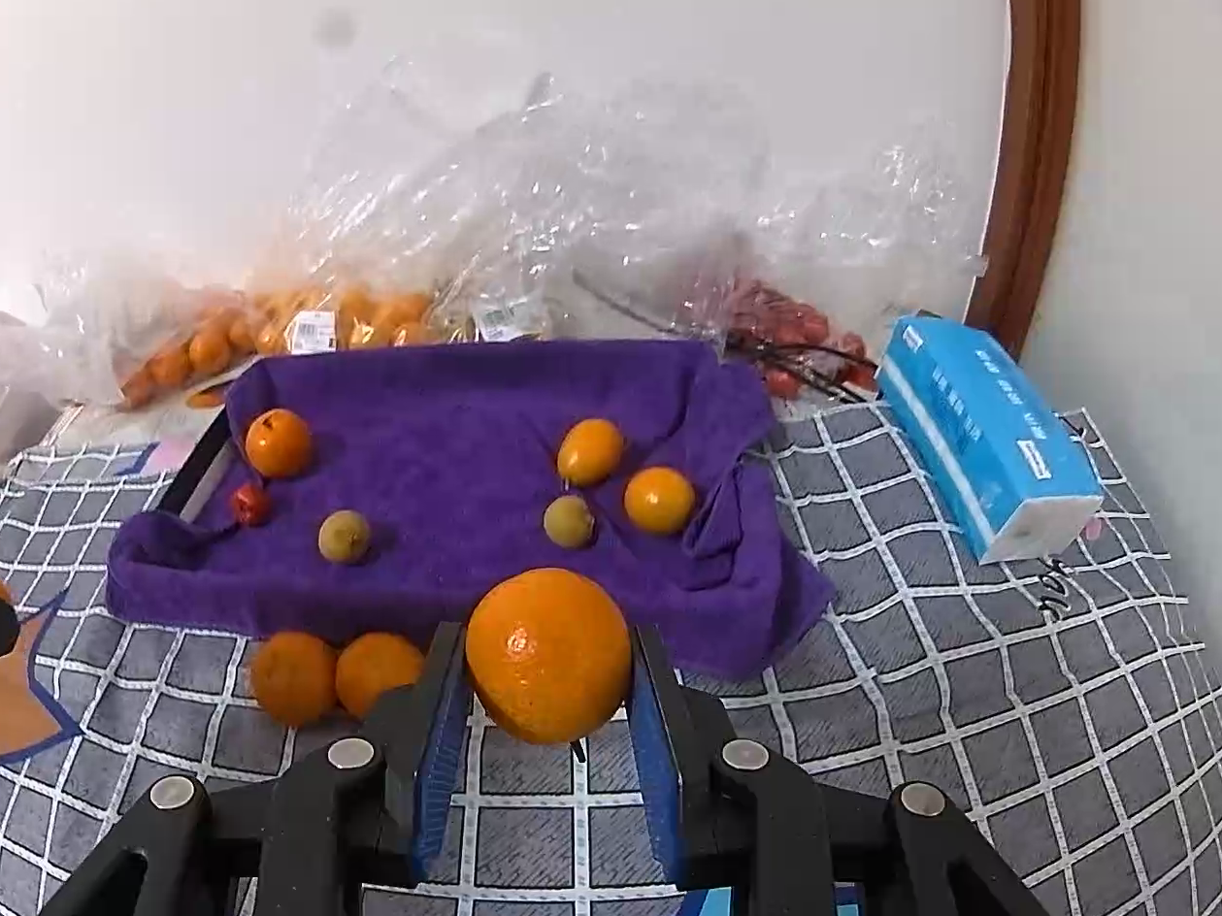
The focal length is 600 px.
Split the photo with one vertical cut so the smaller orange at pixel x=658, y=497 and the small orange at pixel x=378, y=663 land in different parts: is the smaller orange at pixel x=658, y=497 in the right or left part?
right

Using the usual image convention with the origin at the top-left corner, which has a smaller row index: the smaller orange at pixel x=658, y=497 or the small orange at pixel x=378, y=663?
the smaller orange

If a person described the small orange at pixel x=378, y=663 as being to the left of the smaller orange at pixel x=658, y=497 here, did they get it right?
yes

